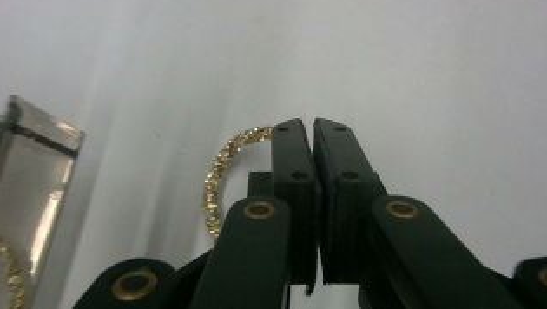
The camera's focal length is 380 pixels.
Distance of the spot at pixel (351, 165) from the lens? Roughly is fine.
3 in.
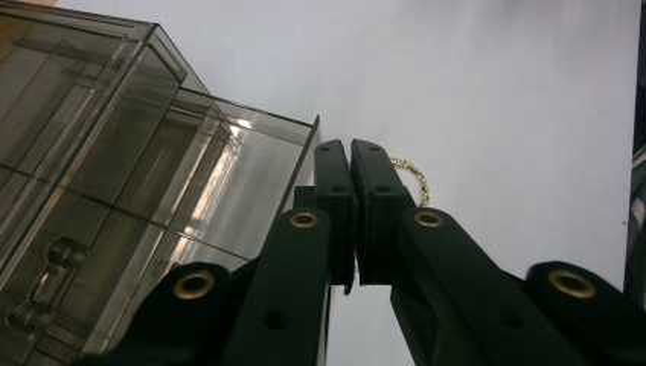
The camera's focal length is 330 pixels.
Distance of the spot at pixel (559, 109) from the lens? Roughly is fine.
9 in.
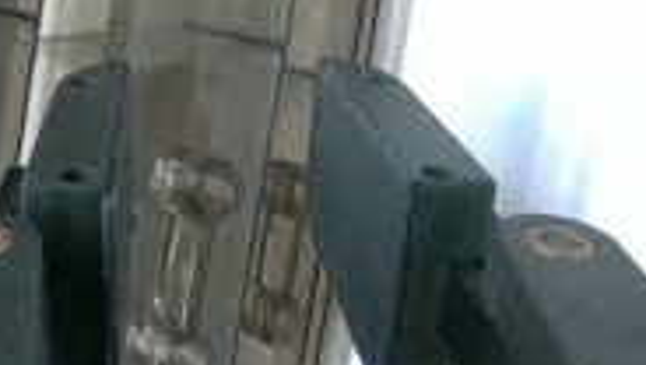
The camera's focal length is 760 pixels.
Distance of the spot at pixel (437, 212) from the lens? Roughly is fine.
3 in.
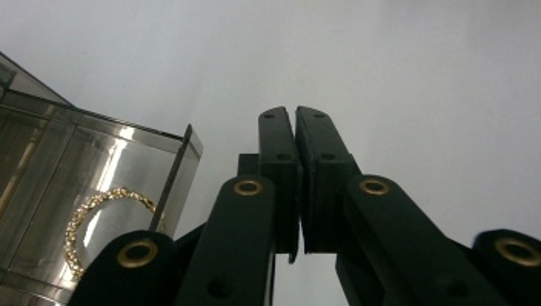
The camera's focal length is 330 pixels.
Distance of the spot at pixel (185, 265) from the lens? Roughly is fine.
3 in.
